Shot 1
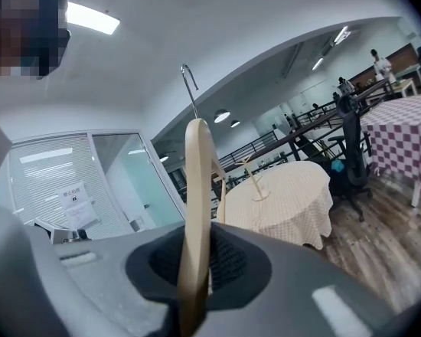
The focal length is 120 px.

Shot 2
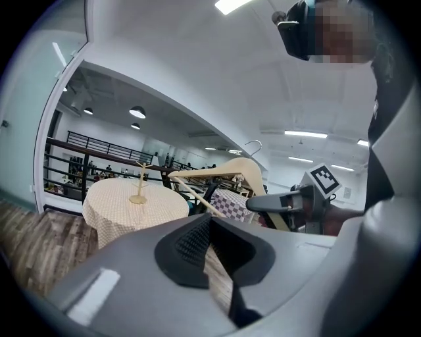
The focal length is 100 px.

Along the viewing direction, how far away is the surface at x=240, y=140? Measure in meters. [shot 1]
7.60

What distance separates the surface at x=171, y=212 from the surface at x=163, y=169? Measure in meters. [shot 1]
0.88

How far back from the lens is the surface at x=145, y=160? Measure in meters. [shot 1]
2.09

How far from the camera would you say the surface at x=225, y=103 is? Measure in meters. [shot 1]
5.90

